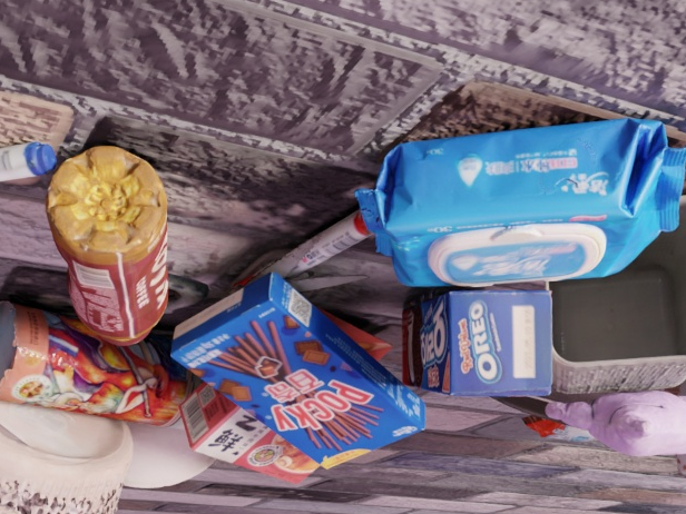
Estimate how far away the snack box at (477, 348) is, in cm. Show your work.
Endpoints: (401, 340), (552, 340)
Real size ≈ 9.1 cm
Apparent size = 552 − 401 = 151 px
Focal length ≈ 1020 px
Distance from the camera = focal length × real size ÷ apparent size = 1020 × 9.1 ÷ 151 = 61.5 cm
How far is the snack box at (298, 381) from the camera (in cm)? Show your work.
Endpoints: (211, 304), (378, 447)
Real size ≈ 14.1 cm
Apparent size = √((378 − 211)² + (447 − 304)²) = 220 px
Distance from the camera = focal length × real size ÷ apparent size = 1020 × 14.1 ÷ 220 = 65.4 cm
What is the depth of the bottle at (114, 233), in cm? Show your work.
Endpoints: (110, 145), (113, 344)
Real size ≈ 11.0 cm
Apparent size = √((113 − 110)² + (344 − 145)²) = 199 px
Distance from the camera = focal length × real size ÷ apparent size = 1020 × 11.0 ÷ 199 = 56.4 cm
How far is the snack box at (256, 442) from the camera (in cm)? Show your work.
Endpoints: (332, 315), (239, 467)
Real size ≈ 12.9 cm
Apparent size = √((332 − 239)² + (467 − 315)²) = 178 px
Distance from the camera = focal length × real size ÷ apparent size = 1020 × 12.9 ÷ 178 = 73.9 cm
